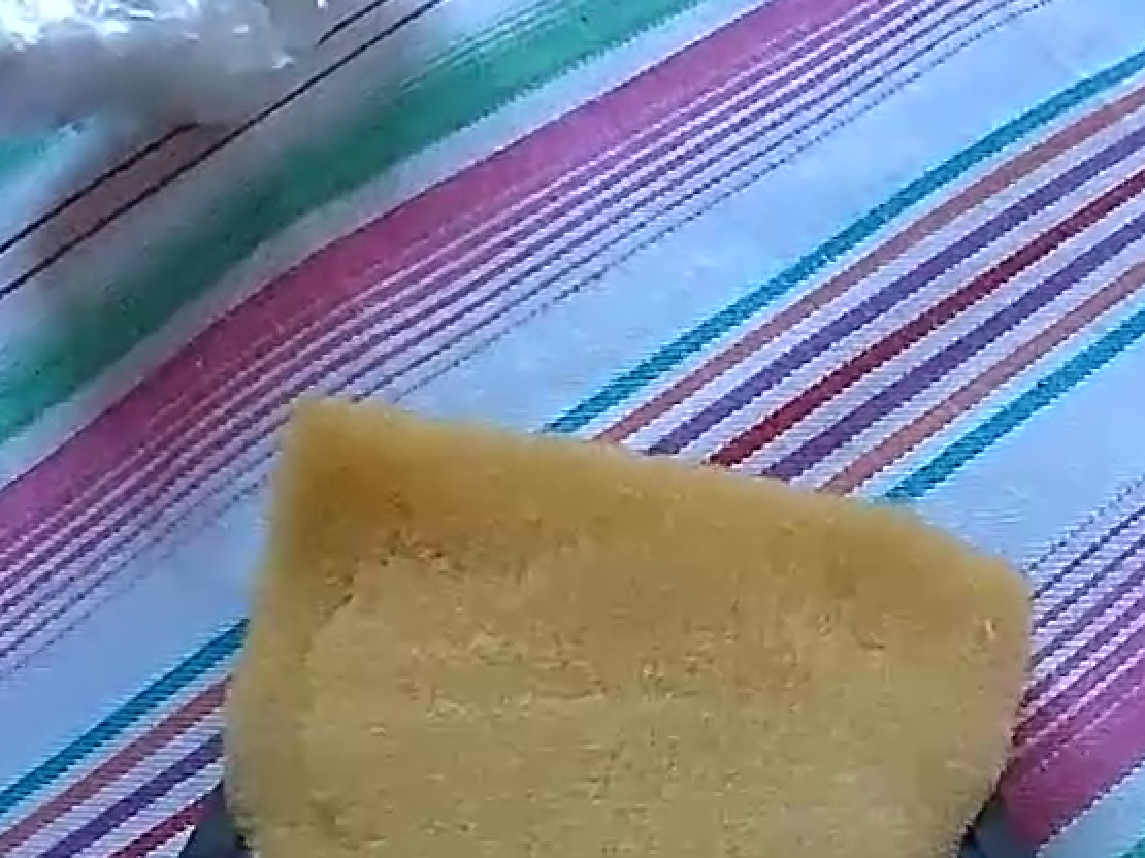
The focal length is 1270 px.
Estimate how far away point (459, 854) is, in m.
0.099
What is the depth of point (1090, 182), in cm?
15.4
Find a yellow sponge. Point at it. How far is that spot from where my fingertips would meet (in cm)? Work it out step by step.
Where the fingertips would meet: at (612, 816), depth ≈ 12.9 cm
Yellow sponge: at (613, 757), depth ≈ 10.3 cm
Ahead = object depth - fingertip depth = 10.3 - 12.9 = -2.6 cm
Right of the fingertips ≈ 0.0 cm
Down from the fingertips ≈ -1.2 cm
Straight-line distance = √(ahead² + right² + down²) = √((-2.6)² + 0.0² + (-1.2)²) = 2.9 cm
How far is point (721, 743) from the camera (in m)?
0.104
